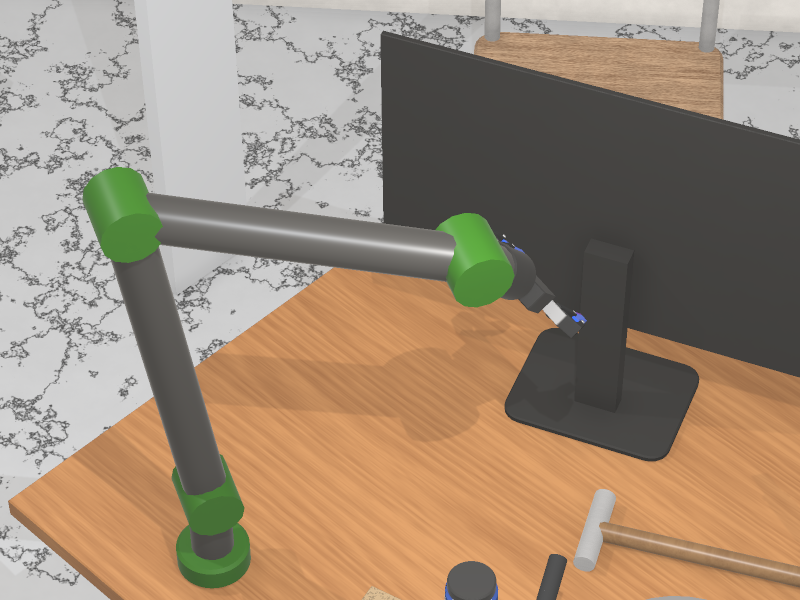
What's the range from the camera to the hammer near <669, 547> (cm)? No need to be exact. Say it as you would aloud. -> Three hundred centimetres.
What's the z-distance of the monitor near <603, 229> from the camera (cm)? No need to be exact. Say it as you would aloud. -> Two hundred ninety-nine centimetres.
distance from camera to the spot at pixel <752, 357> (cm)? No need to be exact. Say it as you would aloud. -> Three hundred four centimetres.
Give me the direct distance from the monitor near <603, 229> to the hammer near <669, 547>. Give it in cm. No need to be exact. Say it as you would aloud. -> Thirty-nine centimetres.
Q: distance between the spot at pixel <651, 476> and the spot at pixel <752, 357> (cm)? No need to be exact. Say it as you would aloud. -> Twenty centimetres.
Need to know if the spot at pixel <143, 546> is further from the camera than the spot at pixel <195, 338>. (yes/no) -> No.
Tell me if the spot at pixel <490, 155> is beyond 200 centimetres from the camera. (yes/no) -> Yes.
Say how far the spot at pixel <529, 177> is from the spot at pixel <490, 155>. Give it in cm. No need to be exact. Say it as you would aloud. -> Five centimetres.
